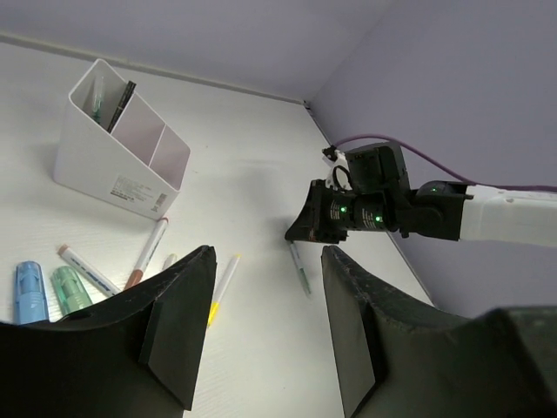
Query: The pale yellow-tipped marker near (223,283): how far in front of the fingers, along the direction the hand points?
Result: Something like 0.143 metres.
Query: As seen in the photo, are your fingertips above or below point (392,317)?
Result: The fingertips appear above point (392,317) in the photo.
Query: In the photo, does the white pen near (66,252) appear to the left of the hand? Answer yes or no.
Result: Yes
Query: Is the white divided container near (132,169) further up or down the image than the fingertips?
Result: In the image, the white divided container near (132,169) appears further up.
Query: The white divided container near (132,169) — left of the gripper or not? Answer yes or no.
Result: Yes
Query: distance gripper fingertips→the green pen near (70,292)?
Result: Close to 0.302 metres.
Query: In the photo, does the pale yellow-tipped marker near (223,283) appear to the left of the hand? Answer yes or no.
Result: Yes
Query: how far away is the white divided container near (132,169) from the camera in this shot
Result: Its depth is about 0.402 metres.
